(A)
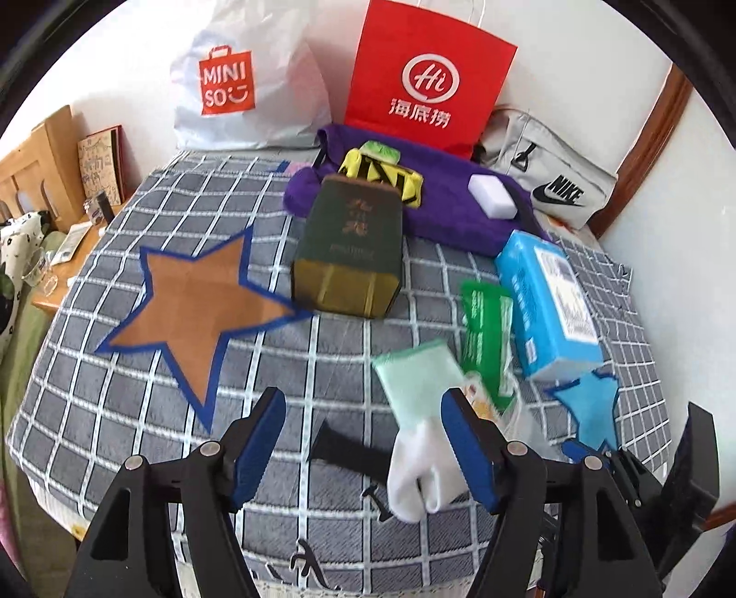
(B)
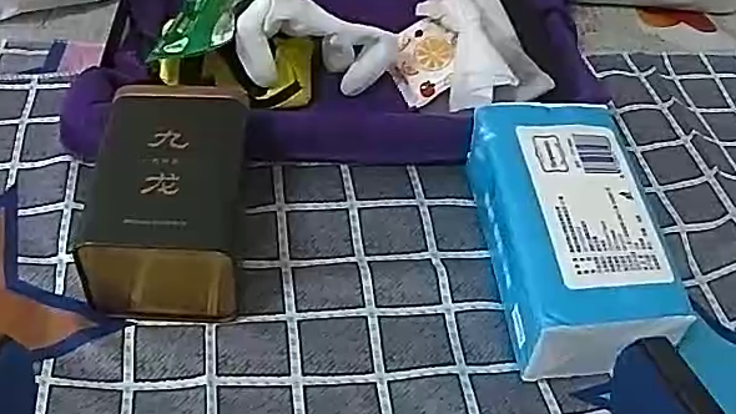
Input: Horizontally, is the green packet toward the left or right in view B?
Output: left
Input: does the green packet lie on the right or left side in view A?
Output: right
